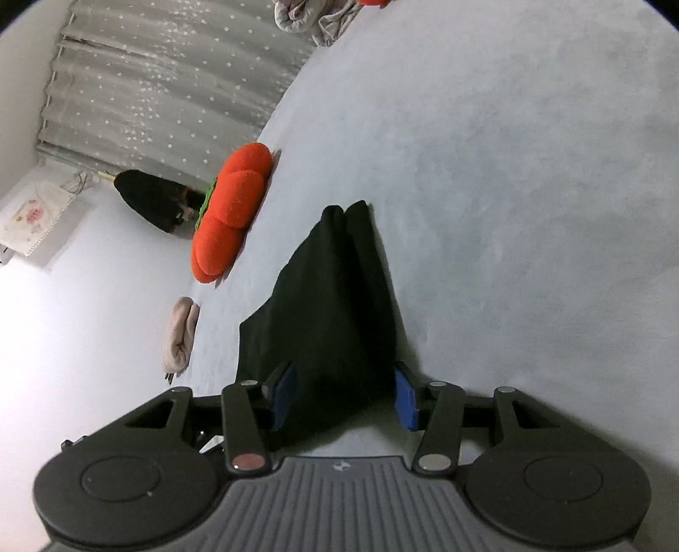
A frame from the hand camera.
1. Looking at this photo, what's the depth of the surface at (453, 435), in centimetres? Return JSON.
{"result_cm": 6.6}
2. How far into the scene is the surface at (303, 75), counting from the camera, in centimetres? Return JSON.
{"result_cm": 99.6}
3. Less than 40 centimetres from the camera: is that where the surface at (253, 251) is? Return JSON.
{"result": false}
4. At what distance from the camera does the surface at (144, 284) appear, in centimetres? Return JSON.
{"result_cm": 211.4}
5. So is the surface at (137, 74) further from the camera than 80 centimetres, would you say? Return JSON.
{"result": true}
